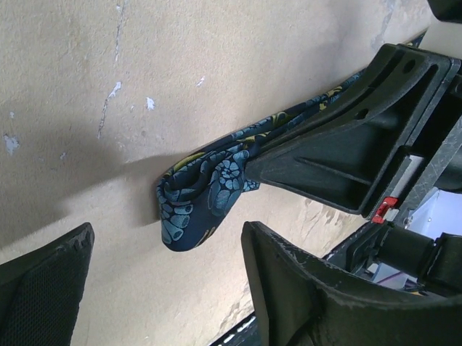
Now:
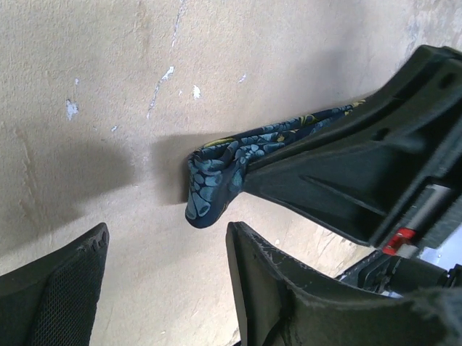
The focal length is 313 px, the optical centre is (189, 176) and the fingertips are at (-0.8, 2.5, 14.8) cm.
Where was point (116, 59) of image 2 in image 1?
[54, 84]
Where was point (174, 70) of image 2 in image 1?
[122, 85]
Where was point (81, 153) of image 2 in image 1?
[30, 185]
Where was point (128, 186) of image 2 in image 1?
[86, 209]
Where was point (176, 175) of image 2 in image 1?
[144, 197]
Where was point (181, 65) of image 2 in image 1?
[130, 79]
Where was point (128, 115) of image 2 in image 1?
[77, 139]
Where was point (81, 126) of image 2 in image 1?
[25, 159]
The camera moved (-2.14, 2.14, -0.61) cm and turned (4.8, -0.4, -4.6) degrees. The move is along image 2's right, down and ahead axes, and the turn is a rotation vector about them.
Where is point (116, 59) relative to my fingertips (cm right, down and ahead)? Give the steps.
Match in image 1: (54, 84)
Lens distortion: small
With the camera's turn undone = (54, 84) rotated by (-4.8, 0.4, 4.6) degrees = (66, 102)
Disparity in x = 66 - 116 = -50 px
Pixels from centre = 66 - 189 = -123 px
Depth = (focal length · move right - pixels from centre · move ahead) / disparity = (313 · (-2.14) - (-123) · (-0.61)) / (-50) = (-669.82 - 75.03) / (-50) = -744.85 / (-50) = 14.9 cm
Right of the camera = (x - centre x) · depth / focal length = (116 - 189) · 14.9 / 313 = -3.5 cm
Down from the camera = (y - centre y) · depth / focal length = (59 - 176) · 14.9 / 313 = -5.6 cm
From the fingertips = (right, down, depth) - fingertips = (-3.5, -5.6, 14.9) - (-0.8, 2.5, 14.8) = (-2.7, -8.1, 0.1) cm
Is that point where the fingertips would close? no
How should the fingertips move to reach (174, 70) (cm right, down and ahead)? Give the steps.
Match in image 1: (122, 85)
Lens distortion: small
With the camera's turn undone = (122, 85) rotated by (-4.8, 0.4, 4.6) degrees = (132, 108)
Disparity in x = 132 - 174 = -42 px
Pixels from centre = 132 - 189 = -57 px
Depth = (focal length · move right - pixels from centre · move ahead) / disparity = (313 · (-2.14) - (-57) · (-0.61)) / (-42) = (-669.82 - 34.77) / (-42) = -704.59 / (-42) = 16.8 cm
Right of the camera = (x - centre x) · depth / focal length = (174 - 189) · 16.8 / 313 = -0.8 cm
Down from the camera = (y - centre y) · depth / focal length = (70 - 176) · 16.8 / 313 = -5.7 cm
From the fingertips = (right, down, depth) - fingertips = (-0.8, -5.7, 16.8) - (-0.8, 2.5, 14.8) = (0.0, -8.2, 2.0) cm
Is that point where the fingertips would close? no
